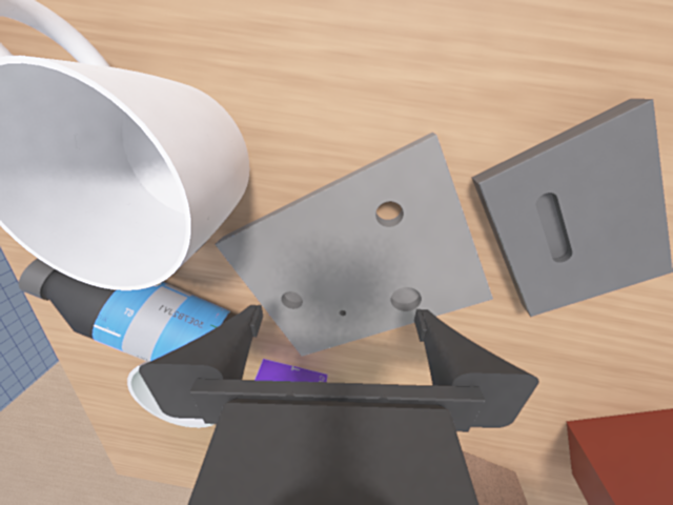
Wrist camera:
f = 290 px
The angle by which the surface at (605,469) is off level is 90°.
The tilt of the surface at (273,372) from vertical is 0°.
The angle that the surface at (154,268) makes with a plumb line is 1°.
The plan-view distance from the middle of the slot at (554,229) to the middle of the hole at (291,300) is 6 in.
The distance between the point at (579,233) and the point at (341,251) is 5 in.
